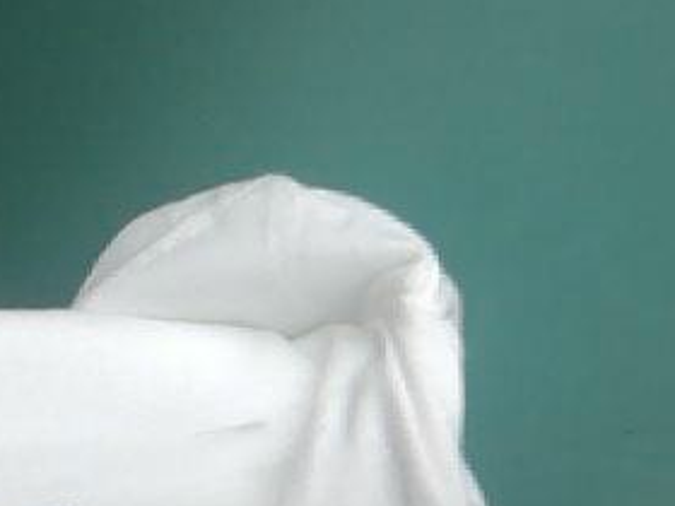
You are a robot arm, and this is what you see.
<question>Taking depth into account, what's the distance between pixel (304, 473) and the T-shirt at pixel (280, 413)?</question>
<answer>1.2cm</answer>
<question>the depth at pixel (485, 114)?
Options: 24.3cm | 16.2cm | 10.8cm | 7.2cm</question>
<answer>24.3cm</answer>
<question>How much further from the camera does pixel (478, 49) appear to be than pixel (47, 372)?
Options: 3.5cm | 12.9cm | 6.7cm</question>
<answer>3.5cm</answer>
<question>How far is pixel (485, 114) to pixel (47, 372)?
Options: 17.8cm | 9.9cm</question>
<answer>9.9cm</answer>
<question>what is distance between pixel (184, 471) and pixel (194, 350)
Options: 2.1cm | 8.1cm | 4.2cm</question>
<answer>2.1cm</answer>
<question>Check: the T-shirt at pixel (280, 413) nearer than 40cm to camera?
Options: Yes | No</question>
<answer>Yes</answer>
